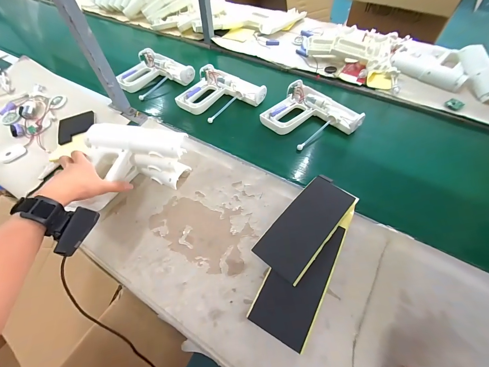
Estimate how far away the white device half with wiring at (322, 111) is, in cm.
59.8
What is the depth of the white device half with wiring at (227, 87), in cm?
66.4
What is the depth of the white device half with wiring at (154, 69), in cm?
74.3
